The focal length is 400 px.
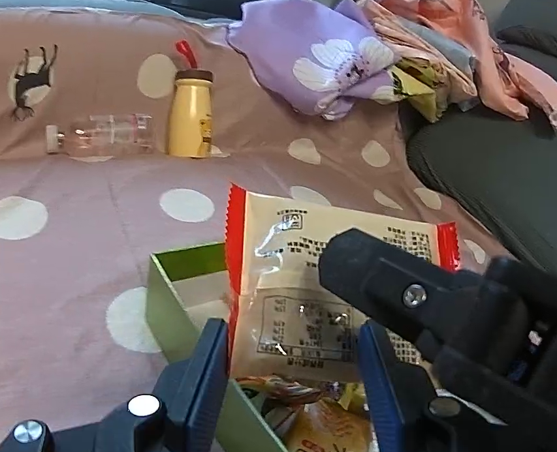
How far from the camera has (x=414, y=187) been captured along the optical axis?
811mm

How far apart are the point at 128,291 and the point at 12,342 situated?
116mm

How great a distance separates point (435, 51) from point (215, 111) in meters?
0.48

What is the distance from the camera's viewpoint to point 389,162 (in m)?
0.85

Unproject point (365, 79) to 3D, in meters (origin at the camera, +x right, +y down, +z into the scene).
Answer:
(0.156, -0.268, 0.686)

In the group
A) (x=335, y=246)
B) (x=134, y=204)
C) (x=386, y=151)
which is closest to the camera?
(x=335, y=246)

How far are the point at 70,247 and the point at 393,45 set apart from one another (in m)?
0.68

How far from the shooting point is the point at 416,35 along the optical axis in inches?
29.22

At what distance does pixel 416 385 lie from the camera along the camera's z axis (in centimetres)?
8.3

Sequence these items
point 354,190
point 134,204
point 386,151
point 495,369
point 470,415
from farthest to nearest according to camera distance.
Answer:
point 386,151
point 354,190
point 134,204
point 470,415
point 495,369

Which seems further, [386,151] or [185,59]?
[386,151]

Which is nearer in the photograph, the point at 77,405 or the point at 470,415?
the point at 470,415

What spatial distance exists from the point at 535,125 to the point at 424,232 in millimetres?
826

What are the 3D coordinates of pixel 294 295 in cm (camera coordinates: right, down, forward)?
(0.5, 2.2, 12.7)

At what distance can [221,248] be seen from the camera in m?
0.32

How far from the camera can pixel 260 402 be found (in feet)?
0.79

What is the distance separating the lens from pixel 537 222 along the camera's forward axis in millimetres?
690

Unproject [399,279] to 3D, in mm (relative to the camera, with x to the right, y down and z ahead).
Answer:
(26, 11, 82)

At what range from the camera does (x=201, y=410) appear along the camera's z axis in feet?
0.27

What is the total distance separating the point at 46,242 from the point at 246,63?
17.25 inches

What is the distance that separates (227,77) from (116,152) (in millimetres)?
219

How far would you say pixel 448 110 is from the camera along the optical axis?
2.880 ft

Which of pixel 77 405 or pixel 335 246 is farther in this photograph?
pixel 77 405
